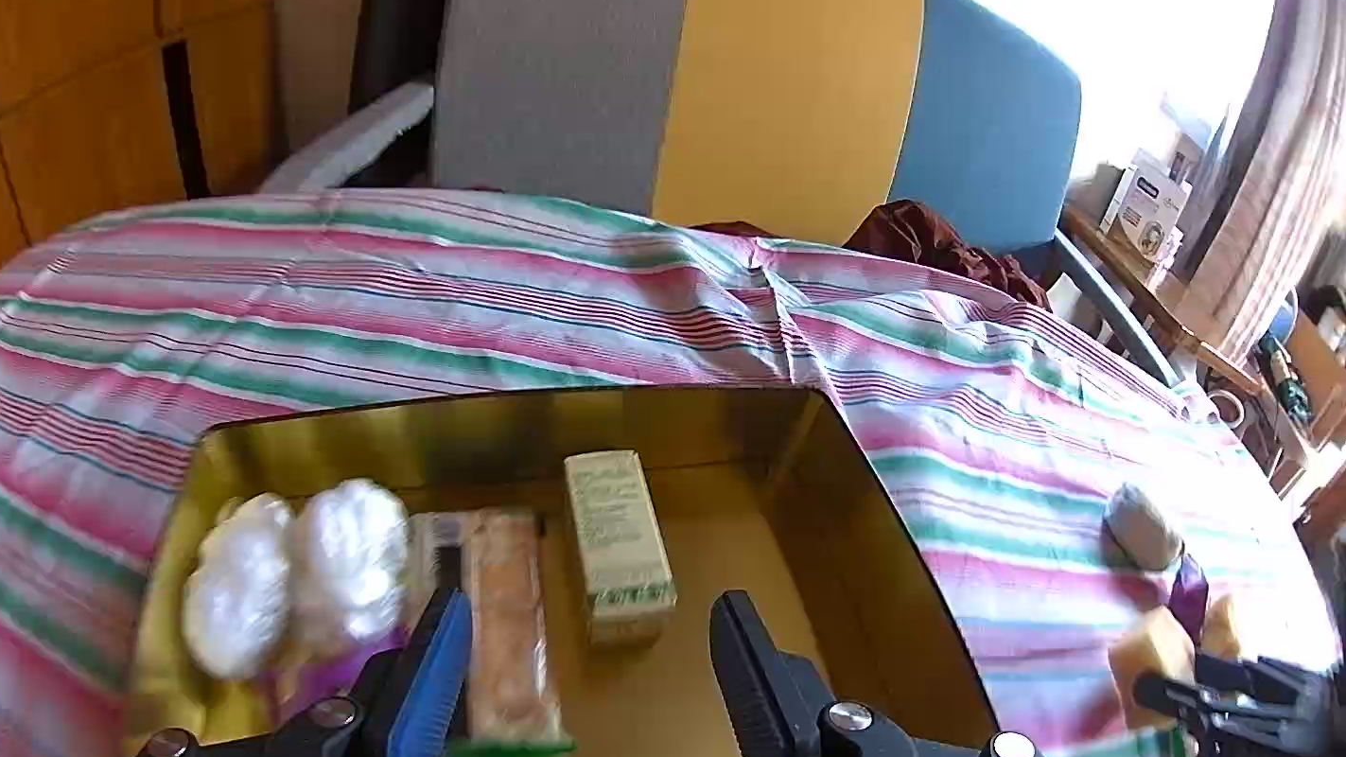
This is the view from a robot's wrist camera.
(1) Quick check: the pale green carton @ (621, 543) wider than 5 cm? (Y/N)
Solution: N
(2) Measure the pale green carton @ (621, 543) for me, longest side. No need to be exact. Reply in plain English.
Solution: The overall length of the pale green carton @ (621, 543) works out to 8 cm.
(3) the depth at the biscuit packet @ (508, 628)? No need to be exact. Reply in plain English.
Solution: Along the camera's viewing axis, the biscuit packet @ (508, 628) is 20 cm out.
(4) Who's farther from the camera here, the gold-lined box @ (782, 505) or the chair @ (688, 61)? Reply in plain English.
Solution: Of the gold-lined box @ (782, 505) and the chair @ (688, 61), the camera is farther from the chair.
